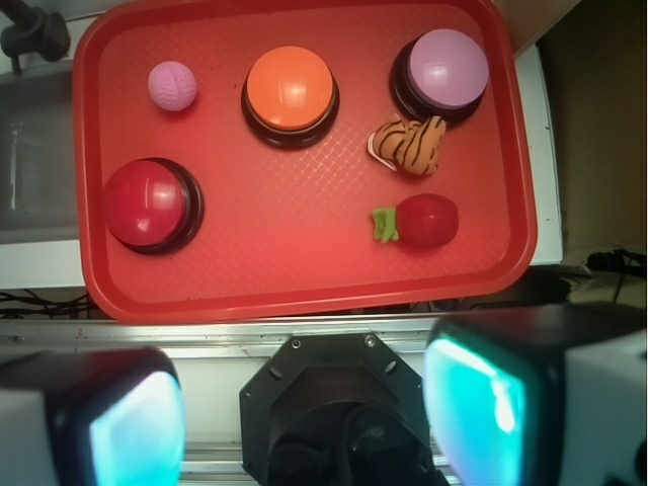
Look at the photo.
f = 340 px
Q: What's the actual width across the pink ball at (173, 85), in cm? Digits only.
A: 4.0
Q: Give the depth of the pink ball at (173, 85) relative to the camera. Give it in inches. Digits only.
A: 10.7
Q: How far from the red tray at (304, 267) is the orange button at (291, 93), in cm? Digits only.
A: 14.8
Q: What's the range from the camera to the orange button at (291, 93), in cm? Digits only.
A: 27.0
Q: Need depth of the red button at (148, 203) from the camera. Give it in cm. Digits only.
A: 26.6
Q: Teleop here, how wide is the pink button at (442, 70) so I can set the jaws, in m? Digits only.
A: 0.072
